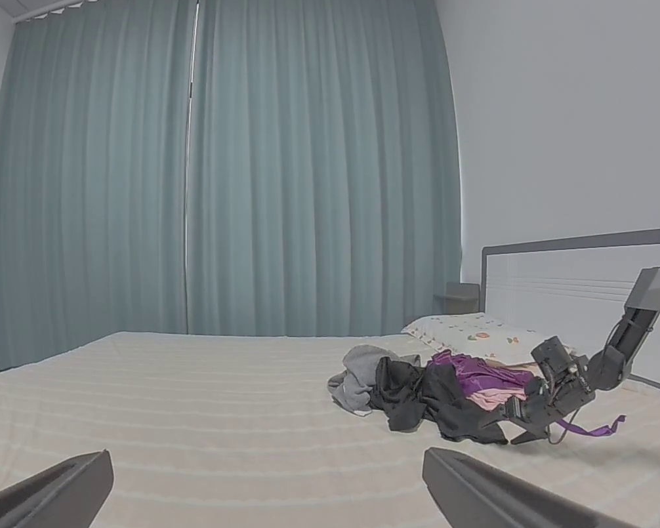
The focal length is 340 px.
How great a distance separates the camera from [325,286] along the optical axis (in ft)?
6.589

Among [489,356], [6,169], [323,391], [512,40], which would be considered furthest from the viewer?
[6,169]

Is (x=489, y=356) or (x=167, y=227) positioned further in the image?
(x=167, y=227)

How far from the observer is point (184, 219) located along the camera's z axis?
191.2 cm

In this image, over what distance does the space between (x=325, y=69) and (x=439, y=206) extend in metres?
1.119

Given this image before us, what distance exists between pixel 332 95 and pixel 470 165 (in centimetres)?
93.2

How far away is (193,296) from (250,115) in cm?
116.1

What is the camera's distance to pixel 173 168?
1.905 m

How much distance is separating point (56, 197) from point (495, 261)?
269.1cm

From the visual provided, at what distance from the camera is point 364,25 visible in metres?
2.075

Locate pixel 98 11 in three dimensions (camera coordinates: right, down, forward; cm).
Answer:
(-163.4, -197.5, 185.6)

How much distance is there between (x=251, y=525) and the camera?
1.159 ft

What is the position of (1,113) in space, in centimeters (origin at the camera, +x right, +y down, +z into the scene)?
(-241.7, -124.2, 173.5)

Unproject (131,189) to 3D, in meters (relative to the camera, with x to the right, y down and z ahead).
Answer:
(-1.215, -0.487, 1.872)

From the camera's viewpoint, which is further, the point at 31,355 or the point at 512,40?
the point at 31,355

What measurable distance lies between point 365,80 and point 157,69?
1.350 metres

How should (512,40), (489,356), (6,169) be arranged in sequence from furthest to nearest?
(6,169), (512,40), (489,356)

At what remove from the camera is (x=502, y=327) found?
131.8 centimetres

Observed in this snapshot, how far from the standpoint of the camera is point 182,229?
6.255ft

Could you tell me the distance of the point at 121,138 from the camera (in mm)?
1868

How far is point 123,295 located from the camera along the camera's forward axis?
185.7 centimetres

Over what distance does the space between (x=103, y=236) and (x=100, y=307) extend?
0.465 m

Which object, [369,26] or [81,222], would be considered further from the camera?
[369,26]
